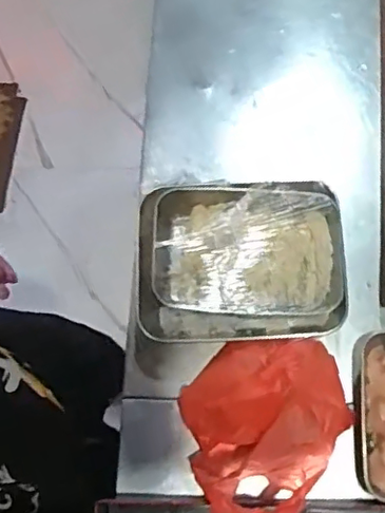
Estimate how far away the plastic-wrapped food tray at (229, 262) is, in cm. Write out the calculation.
Edges: (137, 262), (345, 262)
Actual size ~ 26.0 cm
Size in the image = 345 - 137 = 208 px
Focal length ~ 620 px
Depth = focal length * actual size / size in the image = 620 * 26.0 / 208 = 77.5 cm
